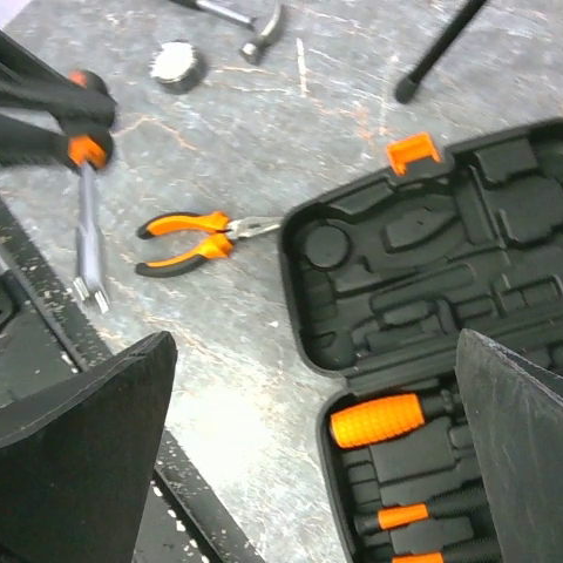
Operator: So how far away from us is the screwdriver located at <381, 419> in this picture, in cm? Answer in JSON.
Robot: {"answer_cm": 34.5}
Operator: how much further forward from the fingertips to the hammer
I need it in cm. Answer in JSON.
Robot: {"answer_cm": 42.6}
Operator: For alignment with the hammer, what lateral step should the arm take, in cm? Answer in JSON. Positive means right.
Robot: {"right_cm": -5.3}
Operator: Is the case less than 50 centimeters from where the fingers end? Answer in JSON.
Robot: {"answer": true}
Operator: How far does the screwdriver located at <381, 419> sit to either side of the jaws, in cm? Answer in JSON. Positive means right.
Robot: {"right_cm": 4.4}
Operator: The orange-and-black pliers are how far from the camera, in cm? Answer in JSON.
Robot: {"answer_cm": 44.2}
